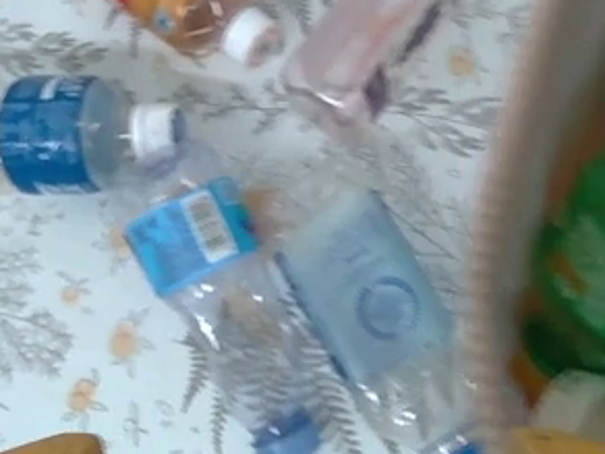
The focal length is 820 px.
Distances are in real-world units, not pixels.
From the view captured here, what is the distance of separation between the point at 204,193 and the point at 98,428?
0.487 feet

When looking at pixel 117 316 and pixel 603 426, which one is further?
pixel 117 316

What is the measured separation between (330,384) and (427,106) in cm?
15.7

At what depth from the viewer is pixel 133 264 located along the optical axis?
45.3 centimetres

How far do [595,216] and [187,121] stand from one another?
11.00 inches

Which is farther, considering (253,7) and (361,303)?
(253,7)

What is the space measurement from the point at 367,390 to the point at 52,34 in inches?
11.58

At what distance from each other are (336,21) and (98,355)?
0.713 feet

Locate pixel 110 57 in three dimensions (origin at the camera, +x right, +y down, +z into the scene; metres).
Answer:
(-0.116, -0.102, 0.485)

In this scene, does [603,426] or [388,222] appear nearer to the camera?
[603,426]

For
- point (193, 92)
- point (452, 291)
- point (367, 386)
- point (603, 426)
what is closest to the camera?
point (603, 426)

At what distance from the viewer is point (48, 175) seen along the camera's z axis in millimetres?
417

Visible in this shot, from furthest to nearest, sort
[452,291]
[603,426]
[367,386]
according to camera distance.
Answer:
1. [452,291]
2. [367,386]
3. [603,426]

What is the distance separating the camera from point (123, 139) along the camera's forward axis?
16.46 inches

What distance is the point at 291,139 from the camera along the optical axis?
0.454 meters

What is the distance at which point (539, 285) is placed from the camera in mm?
262

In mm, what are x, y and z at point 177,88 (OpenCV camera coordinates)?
(-73, -81, 473)

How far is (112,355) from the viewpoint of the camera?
443 mm

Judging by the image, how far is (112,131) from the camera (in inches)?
16.50

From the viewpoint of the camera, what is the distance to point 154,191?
39.8 cm

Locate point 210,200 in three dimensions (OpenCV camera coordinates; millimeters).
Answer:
(-42, -13, 375)

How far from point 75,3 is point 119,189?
12.8 cm

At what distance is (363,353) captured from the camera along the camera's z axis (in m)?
0.367
